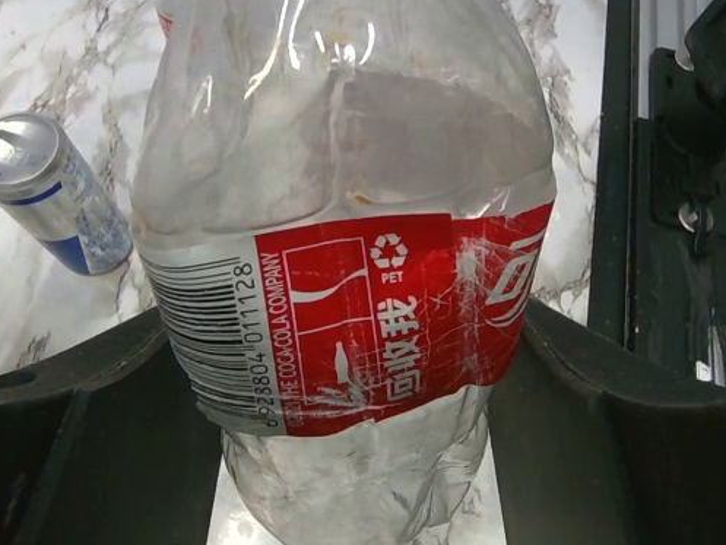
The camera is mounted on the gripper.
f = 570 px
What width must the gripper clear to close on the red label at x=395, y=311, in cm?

My estimate is 3.7 cm.

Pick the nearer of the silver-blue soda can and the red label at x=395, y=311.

That would be the red label.

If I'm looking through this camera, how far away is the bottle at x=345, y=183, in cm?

Roughly 7.1 cm from the viewpoint.

